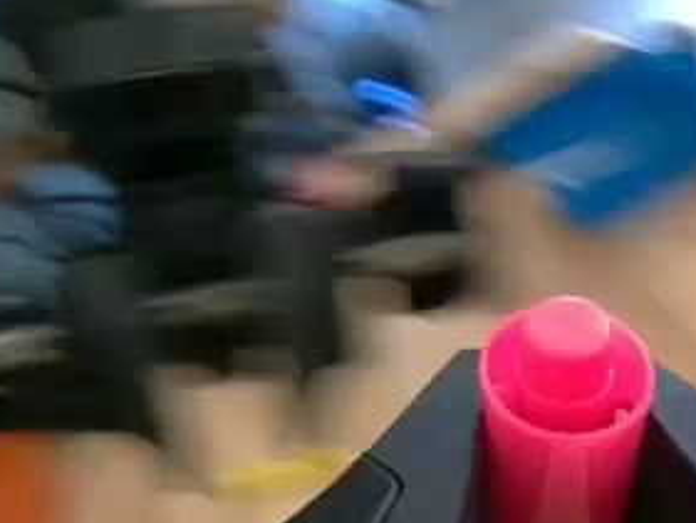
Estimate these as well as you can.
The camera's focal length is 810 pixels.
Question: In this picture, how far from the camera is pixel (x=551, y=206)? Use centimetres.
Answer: 59.2 cm

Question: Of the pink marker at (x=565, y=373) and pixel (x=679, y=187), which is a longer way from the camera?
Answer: pixel (x=679, y=187)

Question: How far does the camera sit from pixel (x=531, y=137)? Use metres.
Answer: 0.580 m

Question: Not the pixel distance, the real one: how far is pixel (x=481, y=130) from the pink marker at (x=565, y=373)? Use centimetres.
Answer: 64.6 cm

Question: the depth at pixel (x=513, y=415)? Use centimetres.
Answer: 8.5 cm

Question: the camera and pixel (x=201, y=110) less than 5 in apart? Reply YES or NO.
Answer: NO

